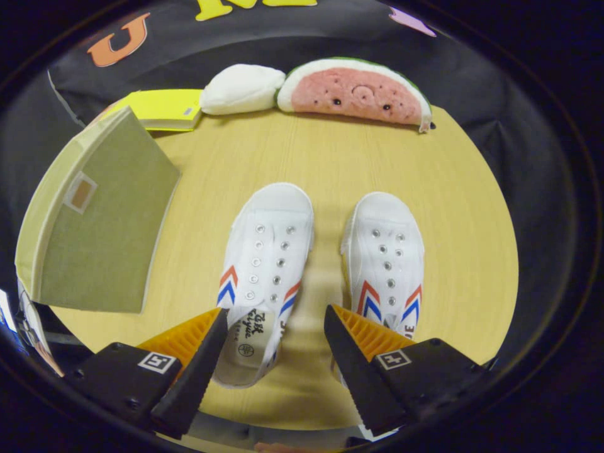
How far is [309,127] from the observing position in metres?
0.320

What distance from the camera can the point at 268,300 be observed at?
0.150 metres

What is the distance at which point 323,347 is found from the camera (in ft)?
0.553

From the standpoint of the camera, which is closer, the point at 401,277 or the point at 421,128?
the point at 401,277

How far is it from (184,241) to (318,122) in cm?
32.1

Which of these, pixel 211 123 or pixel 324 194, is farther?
pixel 211 123

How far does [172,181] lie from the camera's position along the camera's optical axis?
0.258 meters

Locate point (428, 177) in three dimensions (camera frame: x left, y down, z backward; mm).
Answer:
(-204, -89, -268)

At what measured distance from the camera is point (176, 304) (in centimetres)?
18.6

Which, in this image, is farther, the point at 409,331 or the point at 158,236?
the point at 158,236

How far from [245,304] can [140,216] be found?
18.6 centimetres

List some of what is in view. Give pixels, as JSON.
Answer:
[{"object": "olive fabric storage box", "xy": [99, 227]}]

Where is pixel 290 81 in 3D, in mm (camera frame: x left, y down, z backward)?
(8, -289, -261)

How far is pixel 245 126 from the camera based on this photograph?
32.9 cm

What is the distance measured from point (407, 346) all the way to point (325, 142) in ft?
1.044

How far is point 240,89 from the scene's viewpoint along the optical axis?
0.866 feet

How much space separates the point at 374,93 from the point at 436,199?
0.216 metres

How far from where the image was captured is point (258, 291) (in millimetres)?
154
